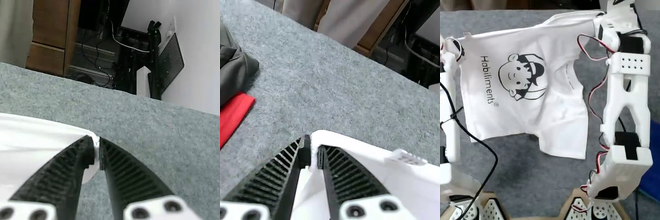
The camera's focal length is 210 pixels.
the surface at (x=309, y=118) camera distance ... 11.3 in
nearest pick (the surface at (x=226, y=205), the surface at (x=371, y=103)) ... the surface at (x=226, y=205)
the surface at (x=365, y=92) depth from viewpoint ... 13.0 in
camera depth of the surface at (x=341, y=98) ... 12.4 in
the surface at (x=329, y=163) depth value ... 4.2 in
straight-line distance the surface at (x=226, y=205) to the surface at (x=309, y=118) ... 8.6 in
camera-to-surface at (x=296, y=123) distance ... 11.0 in
